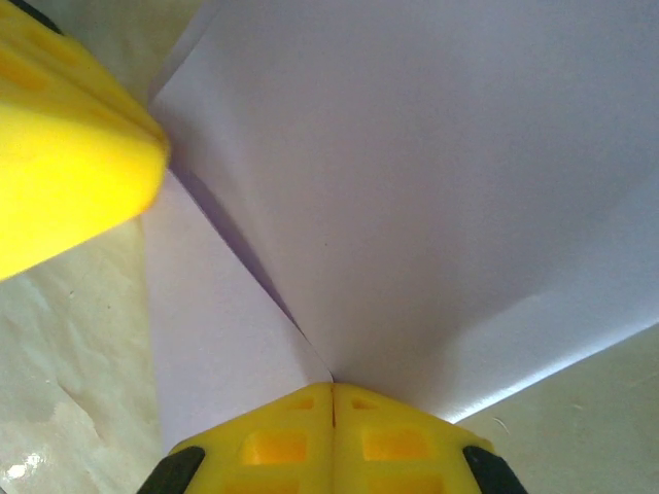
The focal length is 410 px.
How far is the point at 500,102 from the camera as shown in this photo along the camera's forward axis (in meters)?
0.07

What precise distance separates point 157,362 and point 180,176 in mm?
55

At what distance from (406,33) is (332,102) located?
0.058ft

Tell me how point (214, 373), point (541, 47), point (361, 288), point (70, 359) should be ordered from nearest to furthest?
point (541, 47), point (361, 288), point (214, 373), point (70, 359)

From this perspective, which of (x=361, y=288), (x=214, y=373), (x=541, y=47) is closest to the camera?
(x=541, y=47)

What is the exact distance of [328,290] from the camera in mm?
88

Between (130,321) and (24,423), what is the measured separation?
86mm

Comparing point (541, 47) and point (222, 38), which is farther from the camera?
point (222, 38)

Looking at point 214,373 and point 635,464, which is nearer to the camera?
point 635,464

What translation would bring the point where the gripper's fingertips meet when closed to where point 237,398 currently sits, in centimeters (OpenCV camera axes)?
(-2.5, 0.3, 1.3)

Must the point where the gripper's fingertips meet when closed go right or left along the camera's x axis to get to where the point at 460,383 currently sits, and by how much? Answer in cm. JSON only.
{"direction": "right", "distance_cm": 2.5}

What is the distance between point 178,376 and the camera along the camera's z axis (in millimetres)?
114

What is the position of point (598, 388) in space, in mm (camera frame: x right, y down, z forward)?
(47, 24, 70)

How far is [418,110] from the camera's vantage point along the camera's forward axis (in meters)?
0.07

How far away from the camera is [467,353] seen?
0.08 m

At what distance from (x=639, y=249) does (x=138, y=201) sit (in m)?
0.09

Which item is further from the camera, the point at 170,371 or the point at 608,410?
the point at 170,371

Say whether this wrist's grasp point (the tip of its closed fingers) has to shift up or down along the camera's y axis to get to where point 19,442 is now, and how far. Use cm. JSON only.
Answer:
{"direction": "down", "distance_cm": 4.1}

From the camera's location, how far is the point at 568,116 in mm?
63

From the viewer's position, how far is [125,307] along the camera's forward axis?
0.12 metres

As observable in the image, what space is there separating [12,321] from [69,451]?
0.170ft

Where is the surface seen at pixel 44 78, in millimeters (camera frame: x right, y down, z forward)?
(-47, -29, 66)

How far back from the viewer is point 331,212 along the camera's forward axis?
3.29 inches

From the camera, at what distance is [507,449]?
0.08 metres

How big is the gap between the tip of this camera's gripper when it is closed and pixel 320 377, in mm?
7

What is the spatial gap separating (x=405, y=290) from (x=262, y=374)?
0.04m

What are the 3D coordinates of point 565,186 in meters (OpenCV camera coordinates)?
(0.038, -0.011, 0.065)
